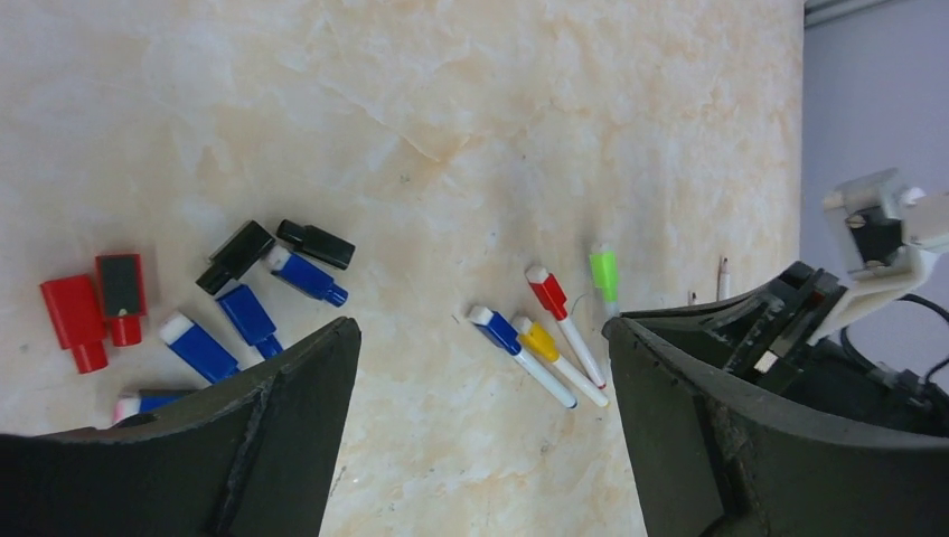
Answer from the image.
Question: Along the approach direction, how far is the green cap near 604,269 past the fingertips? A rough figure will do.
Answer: Around 139 mm forward.

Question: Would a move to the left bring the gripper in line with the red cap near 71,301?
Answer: yes

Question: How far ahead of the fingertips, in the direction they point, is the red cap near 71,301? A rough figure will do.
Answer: 15 mm more.

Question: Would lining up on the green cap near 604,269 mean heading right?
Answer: yes

